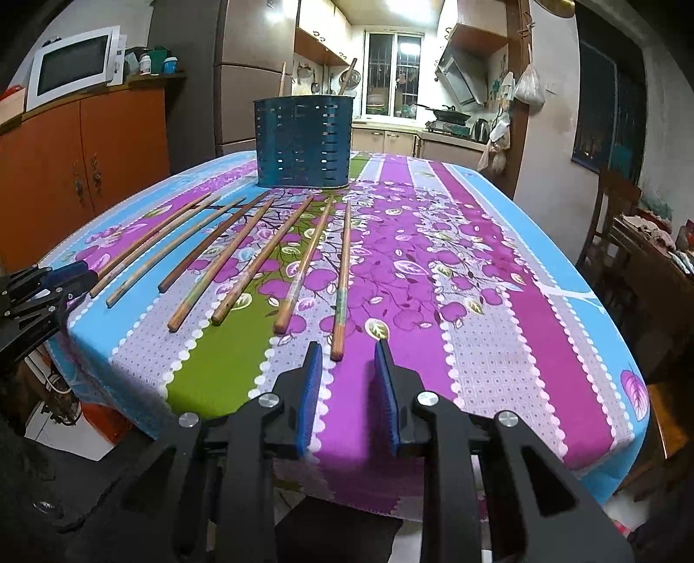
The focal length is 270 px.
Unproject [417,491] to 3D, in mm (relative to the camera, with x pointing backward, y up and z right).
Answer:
(-86, -88, 29)

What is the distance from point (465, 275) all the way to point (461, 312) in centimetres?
5.1

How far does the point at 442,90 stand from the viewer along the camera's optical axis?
8.449 ft

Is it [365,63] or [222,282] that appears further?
[365,63]

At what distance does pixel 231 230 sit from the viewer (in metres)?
0.25

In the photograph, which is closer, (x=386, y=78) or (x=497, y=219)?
(x=497, y=219)

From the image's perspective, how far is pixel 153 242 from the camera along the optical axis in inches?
9.20

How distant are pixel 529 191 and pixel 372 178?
1.35 m

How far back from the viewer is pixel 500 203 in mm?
398

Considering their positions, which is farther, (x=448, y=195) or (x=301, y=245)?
(x=448, y=195)

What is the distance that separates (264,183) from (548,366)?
1.376 feet

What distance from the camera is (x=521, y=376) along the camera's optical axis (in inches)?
4.80

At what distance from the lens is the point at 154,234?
254 mm

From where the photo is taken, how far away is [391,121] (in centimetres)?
307.4

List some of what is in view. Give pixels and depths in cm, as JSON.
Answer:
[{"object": "tablecloth", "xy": [477, 303], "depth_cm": 17.4}, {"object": "slotted blue holder", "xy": [302, 145], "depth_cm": 33.5}]

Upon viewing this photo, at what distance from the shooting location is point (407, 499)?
88 millimetres

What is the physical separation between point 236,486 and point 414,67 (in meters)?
4.07

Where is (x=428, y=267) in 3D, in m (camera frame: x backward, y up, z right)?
(-0.210, 0.015, 0.064)
